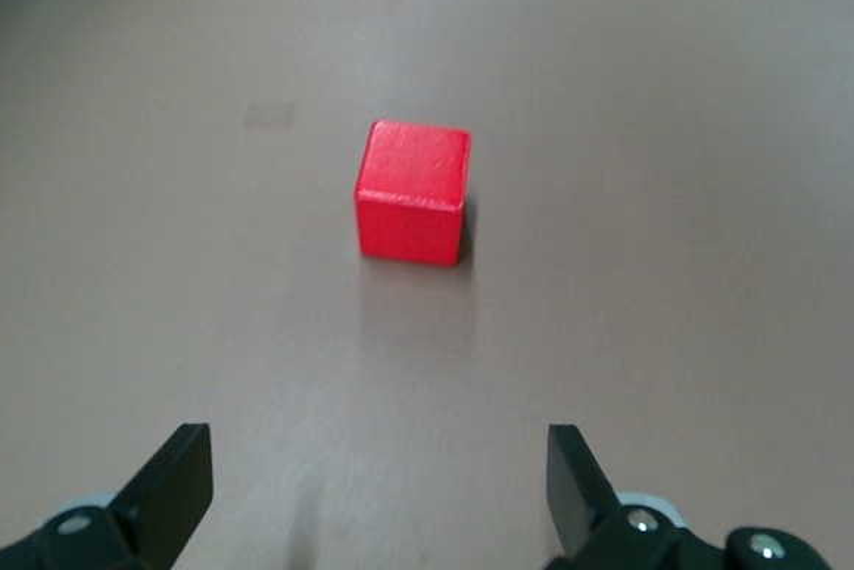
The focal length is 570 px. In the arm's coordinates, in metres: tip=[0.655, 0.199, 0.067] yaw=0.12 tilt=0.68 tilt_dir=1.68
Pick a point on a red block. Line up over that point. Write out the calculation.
Red block: at (414, 168)
Going straight down, the gripper lands at: (391, 483)
Gap right in the image ≈ 0.011 m
Gap up in the image ≈ 0.128 m
Image right, in the arm's axes = (cos(yaw), sin(yaw)) = (cos(0.12), sin(0.12)) = (0.993, 0.120)
Image up, in the arm's axes = (-sin(yaw), cos(yaw)) = (-0.120, 0.993)
Move = gap right × image right + gap up × image up = 0.011 × (0.993, 0.120) + 0.128 × (-0.120, 0.993) = (-0.004, 0.128) m
Goal = tip + move = (0.655, 0.199) + (-0.004, 0.128) = (0.651, 0.327) m
Distance to move = √((-0.004)² + 0.128²) = 0.128 m
Lined up before the move (within 0.02 m)? 0.128 ≥ 0.02, so no
